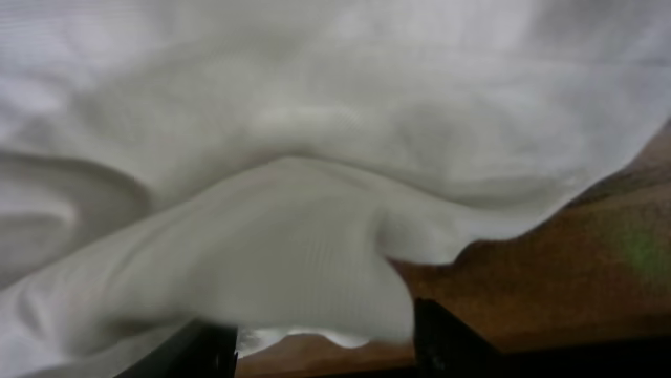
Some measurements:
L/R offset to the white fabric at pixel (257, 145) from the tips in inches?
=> 0.5 left
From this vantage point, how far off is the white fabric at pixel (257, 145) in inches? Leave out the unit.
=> 2.5
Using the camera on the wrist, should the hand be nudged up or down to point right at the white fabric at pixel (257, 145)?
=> up
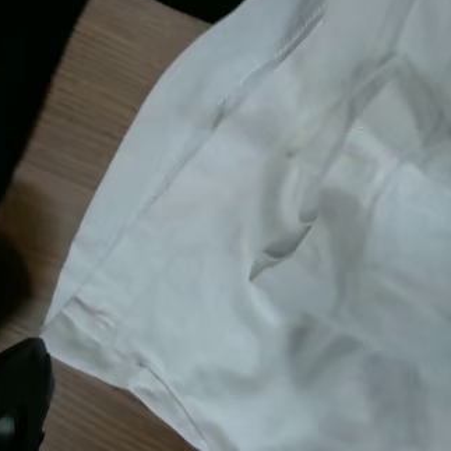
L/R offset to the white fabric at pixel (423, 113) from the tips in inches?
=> 2.3 right
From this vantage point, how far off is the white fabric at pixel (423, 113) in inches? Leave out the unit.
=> 6.9
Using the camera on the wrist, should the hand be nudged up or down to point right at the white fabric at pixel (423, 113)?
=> up
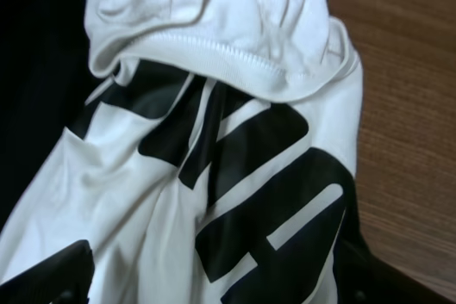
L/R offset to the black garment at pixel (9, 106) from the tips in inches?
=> 4.4 left
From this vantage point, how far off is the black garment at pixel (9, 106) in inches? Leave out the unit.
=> 6.0
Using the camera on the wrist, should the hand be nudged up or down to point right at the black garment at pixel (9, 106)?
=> up
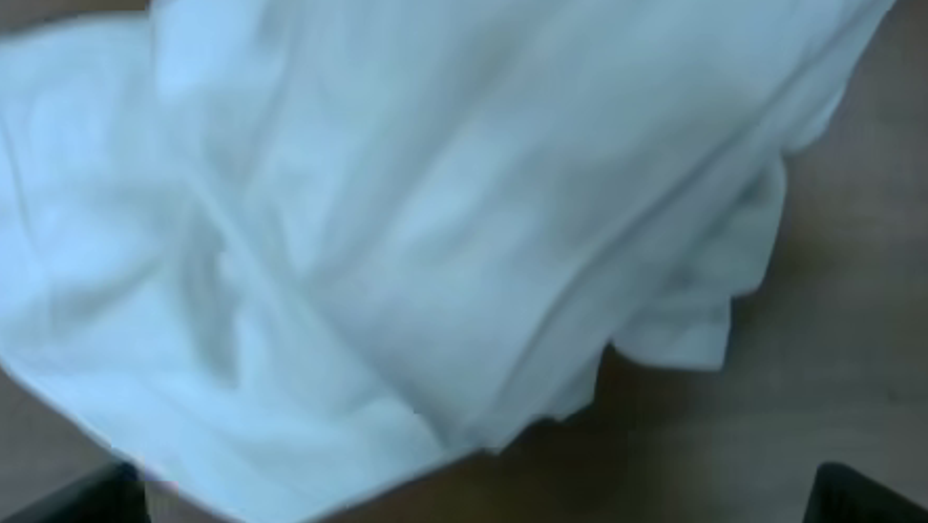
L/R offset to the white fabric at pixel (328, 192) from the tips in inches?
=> 2.0 left
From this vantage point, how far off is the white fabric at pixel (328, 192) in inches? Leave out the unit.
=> 8.9
